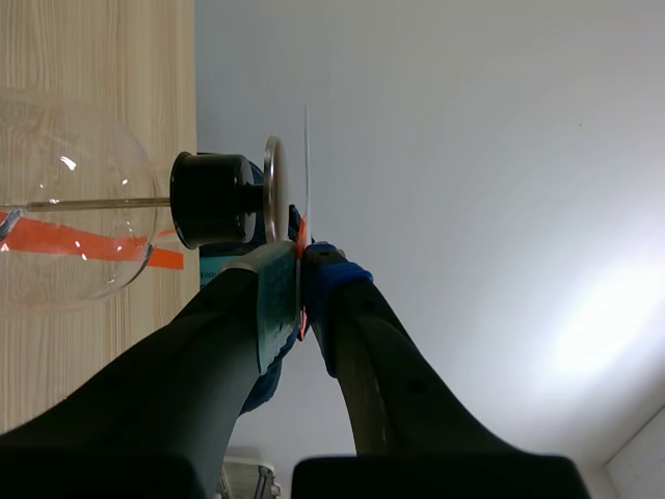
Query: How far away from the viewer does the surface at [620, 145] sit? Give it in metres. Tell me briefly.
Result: Measured from the camera, the surface at [620, 145] is 0.982 m away.
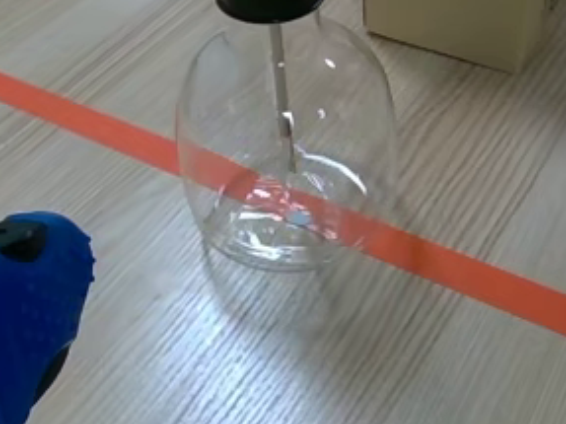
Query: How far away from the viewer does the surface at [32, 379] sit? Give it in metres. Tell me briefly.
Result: Measured from the camera, the surface at [32, 379] is 0.101 m away.
